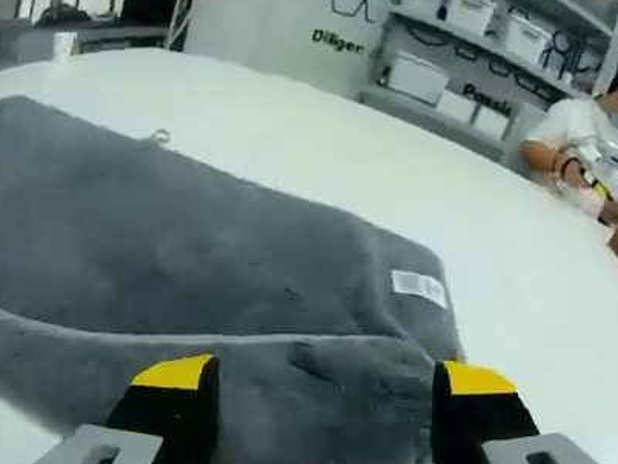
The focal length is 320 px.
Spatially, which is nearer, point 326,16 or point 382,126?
point 382,126

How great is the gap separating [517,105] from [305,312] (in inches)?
106.47

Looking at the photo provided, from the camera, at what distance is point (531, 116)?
1104 mm

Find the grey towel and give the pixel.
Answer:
(143, 255)

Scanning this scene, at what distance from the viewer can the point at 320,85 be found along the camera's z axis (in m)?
2.501

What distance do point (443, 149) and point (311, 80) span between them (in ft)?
6.725

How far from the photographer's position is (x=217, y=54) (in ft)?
8.157

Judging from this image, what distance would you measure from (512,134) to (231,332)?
1.444 metres

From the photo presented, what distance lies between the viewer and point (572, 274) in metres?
0.397

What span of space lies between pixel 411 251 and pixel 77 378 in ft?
0.959

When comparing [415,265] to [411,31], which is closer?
[415,265]

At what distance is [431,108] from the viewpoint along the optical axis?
1.880 meters

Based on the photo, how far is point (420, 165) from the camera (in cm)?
58.7

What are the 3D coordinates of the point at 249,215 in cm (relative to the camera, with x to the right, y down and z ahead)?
(-5.1, -1.4, 28.0)

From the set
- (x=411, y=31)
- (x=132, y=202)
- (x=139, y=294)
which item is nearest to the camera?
(x=139, y=294)

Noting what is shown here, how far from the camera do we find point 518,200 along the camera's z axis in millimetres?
627

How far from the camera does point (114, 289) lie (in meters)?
0.174

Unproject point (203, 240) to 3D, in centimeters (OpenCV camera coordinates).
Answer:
(-8.0, 0.7, 23.8)
